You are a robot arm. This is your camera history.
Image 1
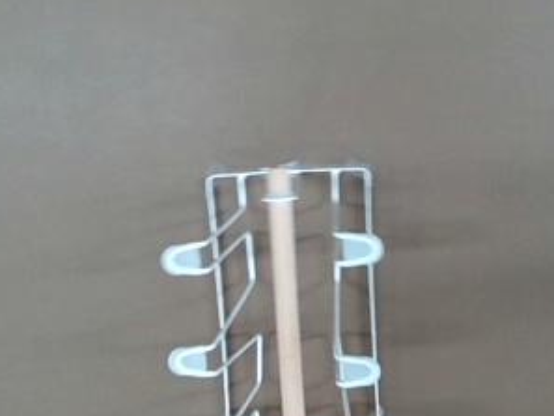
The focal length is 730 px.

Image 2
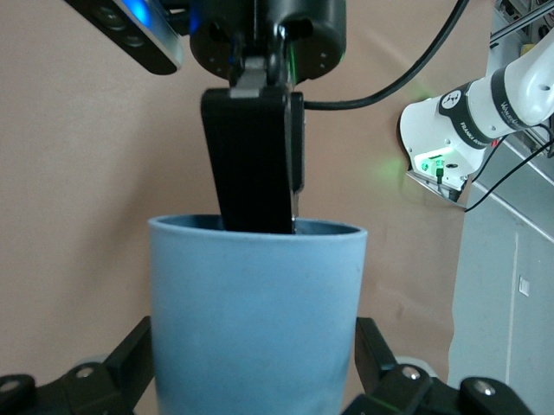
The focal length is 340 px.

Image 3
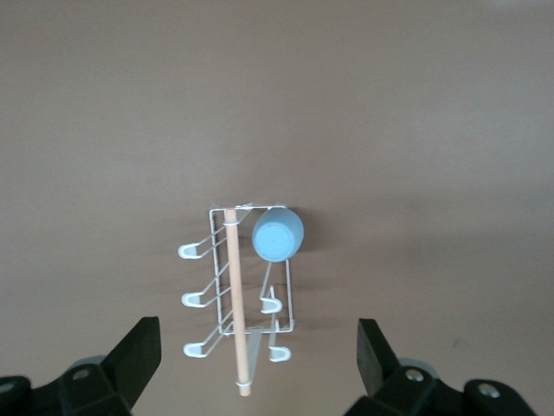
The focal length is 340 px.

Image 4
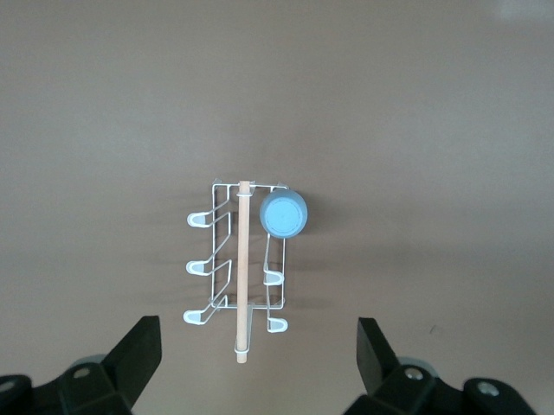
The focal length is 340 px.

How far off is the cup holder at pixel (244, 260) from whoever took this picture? Depth: 443 mm.
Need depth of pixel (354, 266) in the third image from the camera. About 594 mm from the camera.
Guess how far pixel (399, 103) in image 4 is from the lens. 588 mm.
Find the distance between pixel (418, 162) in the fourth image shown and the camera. It's about 603 mm away.
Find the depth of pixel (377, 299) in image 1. It's 608 mm away.
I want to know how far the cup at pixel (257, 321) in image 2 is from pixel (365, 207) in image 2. About 551 mm, straight-line.
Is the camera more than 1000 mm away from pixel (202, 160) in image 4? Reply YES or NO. NO
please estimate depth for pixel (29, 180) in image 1 It's 611 mm away.
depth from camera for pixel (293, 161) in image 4 Looks like 597 mm.
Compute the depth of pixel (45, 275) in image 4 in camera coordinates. About 609 mm from the camera.
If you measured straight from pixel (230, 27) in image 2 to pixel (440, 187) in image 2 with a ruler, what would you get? roughly 708 mm
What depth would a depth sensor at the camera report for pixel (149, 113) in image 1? Approximately 598 mm.
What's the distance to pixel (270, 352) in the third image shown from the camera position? 619 mm, roughly.
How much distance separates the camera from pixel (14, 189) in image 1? Close to 613 mm.
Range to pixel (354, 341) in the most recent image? 646 mm, roughly.
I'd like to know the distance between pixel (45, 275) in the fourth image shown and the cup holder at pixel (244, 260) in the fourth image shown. Approximately 420 mm.
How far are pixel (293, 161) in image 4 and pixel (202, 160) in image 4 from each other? Around 162 mm, point to point.
